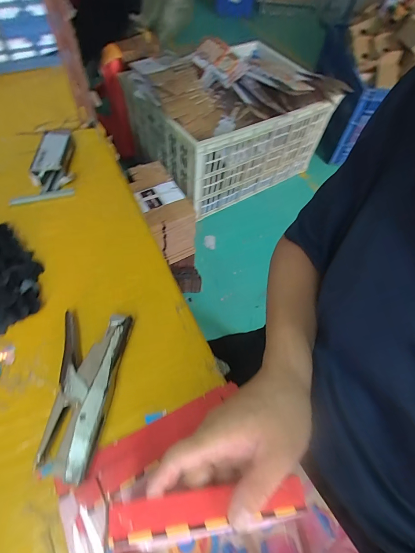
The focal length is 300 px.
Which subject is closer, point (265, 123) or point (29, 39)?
point (29, 39)

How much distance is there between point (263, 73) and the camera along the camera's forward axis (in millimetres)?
1217

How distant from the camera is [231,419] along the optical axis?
9.26 inches

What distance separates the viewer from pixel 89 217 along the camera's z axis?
50.8 cm

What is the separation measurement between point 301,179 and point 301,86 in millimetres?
596

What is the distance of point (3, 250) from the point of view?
0.432 meters

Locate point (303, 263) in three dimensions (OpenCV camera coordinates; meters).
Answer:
(0.115, -0.016, 0.359)

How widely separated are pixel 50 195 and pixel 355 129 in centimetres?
161.0

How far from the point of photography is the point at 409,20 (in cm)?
144.0

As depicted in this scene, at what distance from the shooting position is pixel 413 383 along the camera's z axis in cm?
21.5

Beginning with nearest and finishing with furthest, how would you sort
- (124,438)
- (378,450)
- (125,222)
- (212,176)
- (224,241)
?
(378,450)
(124,438)
(125,222)
(212,176)
(224,241)

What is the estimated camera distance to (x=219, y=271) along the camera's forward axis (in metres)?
1.311

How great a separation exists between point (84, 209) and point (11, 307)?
20.2cm

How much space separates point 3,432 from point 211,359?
0.810 ft

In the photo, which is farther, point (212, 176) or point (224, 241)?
point (224, 241)

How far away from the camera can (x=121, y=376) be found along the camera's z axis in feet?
1.215

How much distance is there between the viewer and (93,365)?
0.356 m

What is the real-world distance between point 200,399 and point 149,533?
0.152 metres

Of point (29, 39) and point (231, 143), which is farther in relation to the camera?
point (231, 143)

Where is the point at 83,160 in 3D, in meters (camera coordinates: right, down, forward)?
(-0.232, -0.218, 0.562)

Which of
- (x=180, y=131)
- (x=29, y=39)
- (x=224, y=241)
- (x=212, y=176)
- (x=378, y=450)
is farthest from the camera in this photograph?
(x=224, y=241)

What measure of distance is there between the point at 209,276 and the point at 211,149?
50.5 cm

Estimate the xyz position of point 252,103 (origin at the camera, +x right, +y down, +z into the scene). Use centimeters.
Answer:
(18.8, -72.1, 125.3)
